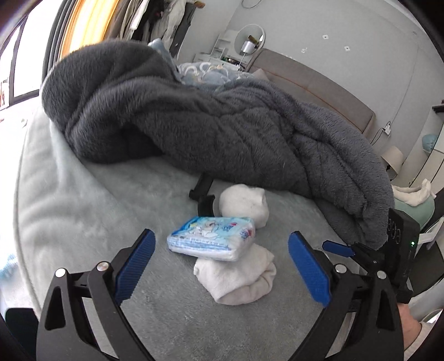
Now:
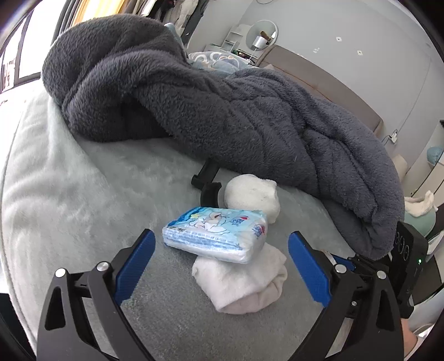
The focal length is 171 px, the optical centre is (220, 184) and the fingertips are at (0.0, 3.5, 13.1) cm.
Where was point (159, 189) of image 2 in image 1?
[161, 204]
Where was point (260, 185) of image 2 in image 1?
[249, 194]
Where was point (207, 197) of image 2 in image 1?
[203, 207]
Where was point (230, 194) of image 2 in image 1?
[223, 204]
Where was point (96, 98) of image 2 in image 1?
[99, 128]
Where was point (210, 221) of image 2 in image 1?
[205, 229]
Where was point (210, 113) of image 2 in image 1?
[201, 132]
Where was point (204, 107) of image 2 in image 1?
[195, 128]
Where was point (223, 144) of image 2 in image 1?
[214, 159]
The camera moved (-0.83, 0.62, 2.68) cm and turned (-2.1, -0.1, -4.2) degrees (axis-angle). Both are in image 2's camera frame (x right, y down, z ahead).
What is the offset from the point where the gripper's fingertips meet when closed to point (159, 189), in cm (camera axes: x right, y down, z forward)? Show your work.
Match in image 1: (161, 204)
Lens distortion: small
With the camera's turn undone = (161, 204) rotated by (2.1, 0.1, 4.2) degrees = (160, 193)
Shift in y = 193 - 189 = 4 px, too small to triangulate
Depth ≈ 16.9 cm
Right of the camera ≈ -6.4 cm
Down from the camera ≈ 0.6 cm
From the fingertips = (right, down, depth) - fingertips = (-6.4, 0.6, 16.9) - (0.0, 3.5, 13.1) = (-6.4, -2.9, 3.8) cm
Would the fingertips close on that exact spot? no
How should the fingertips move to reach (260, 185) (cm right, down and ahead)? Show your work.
Match in image 1: (249, 194)
Lens distortion: too large to triangulate
Depth ≈ 18.0 cm
Right of the camera = (x - centre x) * depth / focal length = (260 - 220) * 18.0 / 171 = 4.2 cm
Down from the camera = (y - centre y) * depth / focal length = (185 - 184) * 18.0 / 171 = 0.1 cm
From the fingertips = (right, down, depth) - fingertips = (4.2, 0.1, 18.0) - (0.0, 3.5, 13.1) = (4.2, -3.4, 4.9) cm
Would the fingertips close on that exact spot? no
